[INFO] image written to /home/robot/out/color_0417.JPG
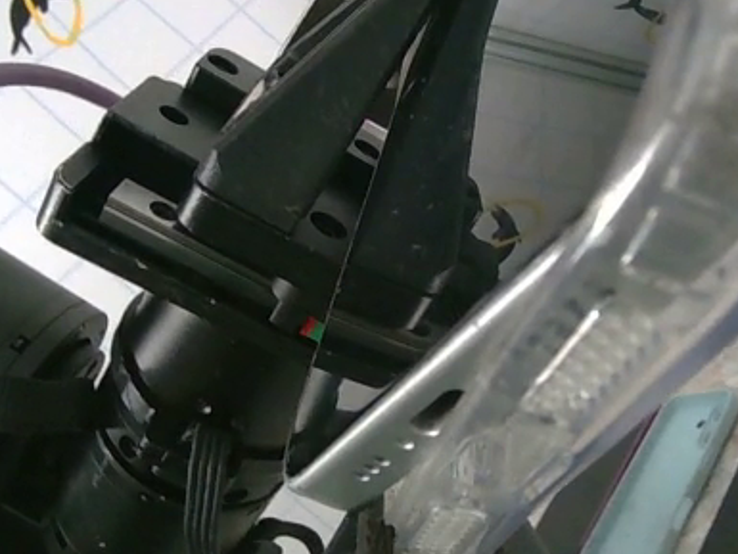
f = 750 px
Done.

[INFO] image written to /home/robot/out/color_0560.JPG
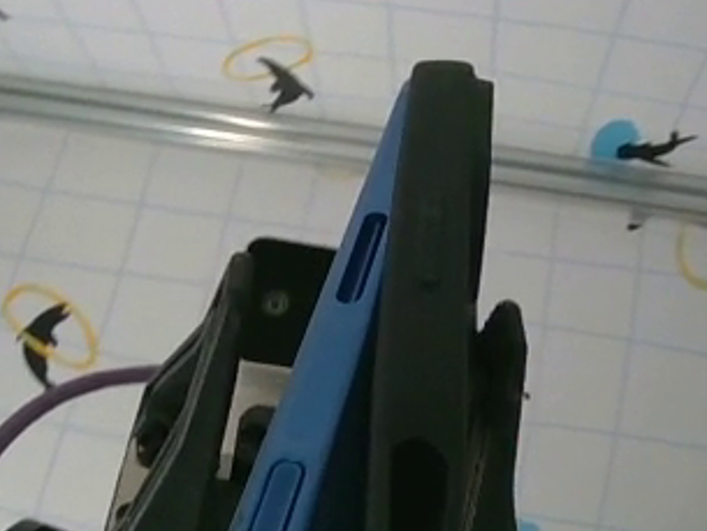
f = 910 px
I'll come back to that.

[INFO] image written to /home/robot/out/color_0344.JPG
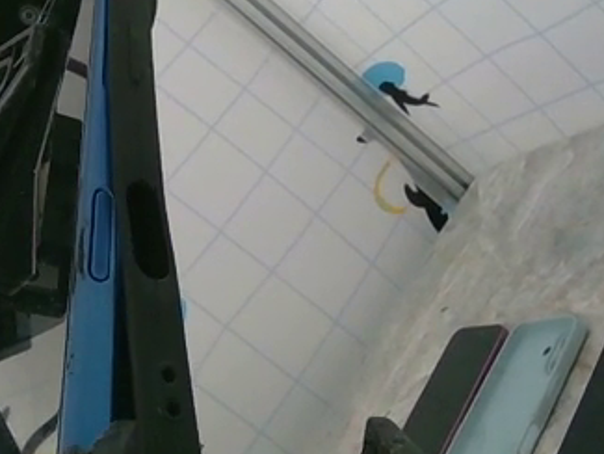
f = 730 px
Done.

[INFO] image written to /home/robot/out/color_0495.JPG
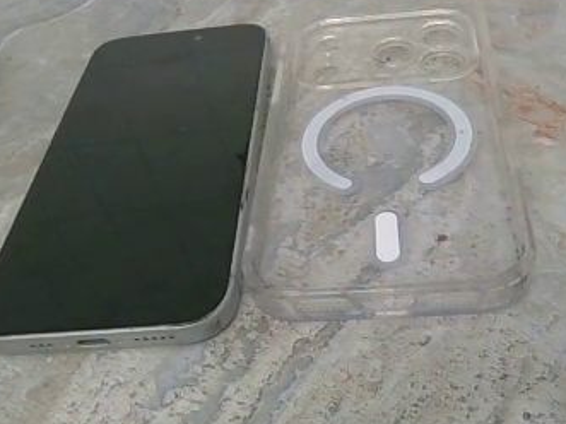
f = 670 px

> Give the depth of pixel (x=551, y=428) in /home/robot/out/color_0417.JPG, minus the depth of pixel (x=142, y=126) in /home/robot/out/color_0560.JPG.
-0.866 m
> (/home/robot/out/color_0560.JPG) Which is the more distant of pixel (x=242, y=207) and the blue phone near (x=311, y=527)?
pixel (x=242, y=207)
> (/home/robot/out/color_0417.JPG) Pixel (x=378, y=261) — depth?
0.136 m
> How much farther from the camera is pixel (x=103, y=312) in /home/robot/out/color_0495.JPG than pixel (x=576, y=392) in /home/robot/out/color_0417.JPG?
0.113 m
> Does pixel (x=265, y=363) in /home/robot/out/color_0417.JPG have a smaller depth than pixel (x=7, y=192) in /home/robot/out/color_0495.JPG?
yep
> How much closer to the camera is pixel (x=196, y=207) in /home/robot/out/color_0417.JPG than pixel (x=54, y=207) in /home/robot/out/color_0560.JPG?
0.790 m
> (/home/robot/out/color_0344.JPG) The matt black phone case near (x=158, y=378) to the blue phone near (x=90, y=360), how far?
0.010 m
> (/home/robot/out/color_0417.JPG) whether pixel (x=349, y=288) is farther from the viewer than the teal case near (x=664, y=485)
nope
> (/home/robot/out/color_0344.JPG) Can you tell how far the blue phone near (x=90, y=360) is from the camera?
0.103 m
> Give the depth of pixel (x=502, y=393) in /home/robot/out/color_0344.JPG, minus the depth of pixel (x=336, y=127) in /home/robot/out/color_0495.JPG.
0.316 m
